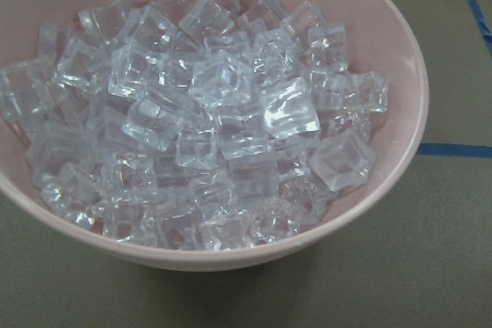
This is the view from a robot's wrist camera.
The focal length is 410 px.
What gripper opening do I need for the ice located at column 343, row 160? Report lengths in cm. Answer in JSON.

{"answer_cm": 2.8}

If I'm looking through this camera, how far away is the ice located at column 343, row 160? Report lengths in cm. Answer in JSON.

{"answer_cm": 20.1}

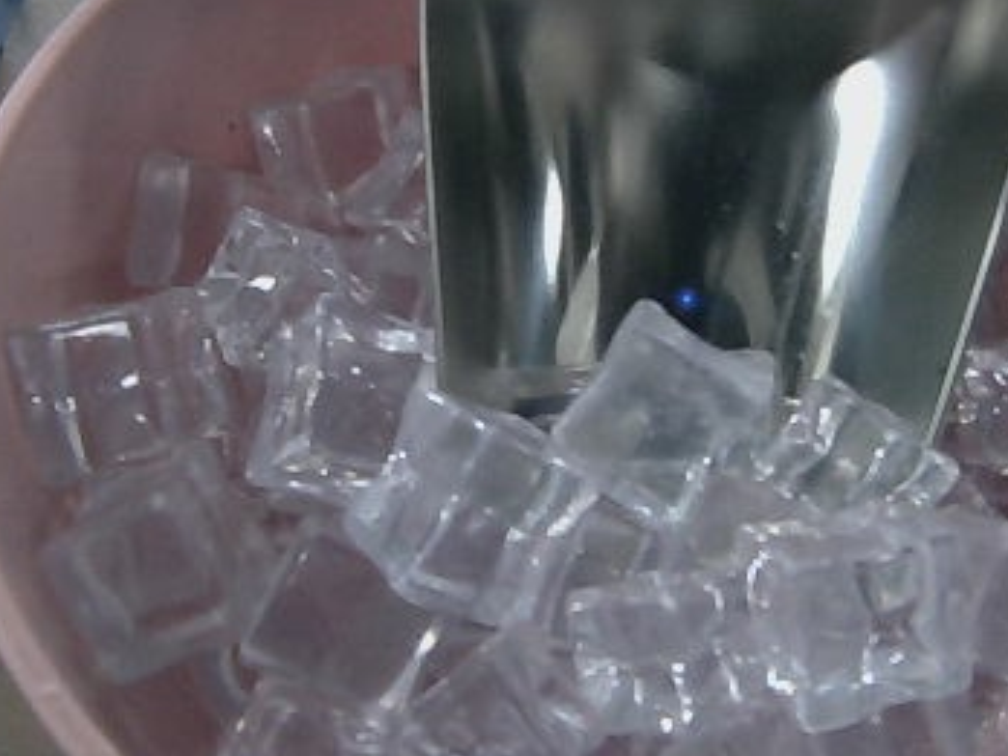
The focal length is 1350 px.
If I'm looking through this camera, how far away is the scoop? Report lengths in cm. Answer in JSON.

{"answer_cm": 20.2}

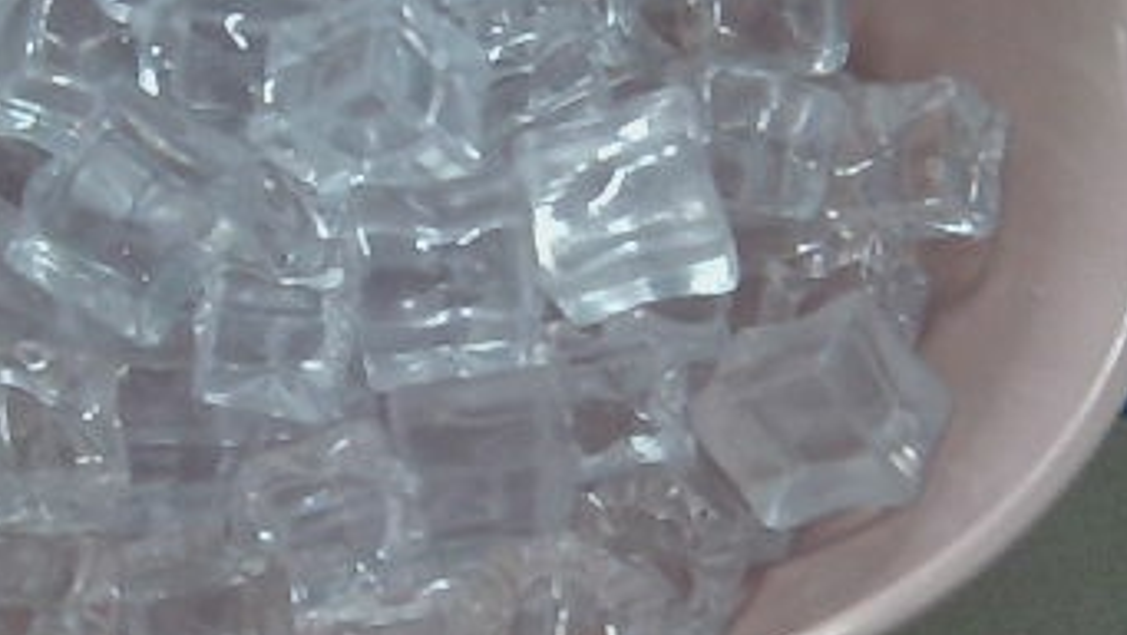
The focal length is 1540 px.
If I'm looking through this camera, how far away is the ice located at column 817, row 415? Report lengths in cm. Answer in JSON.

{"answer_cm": 20.0}

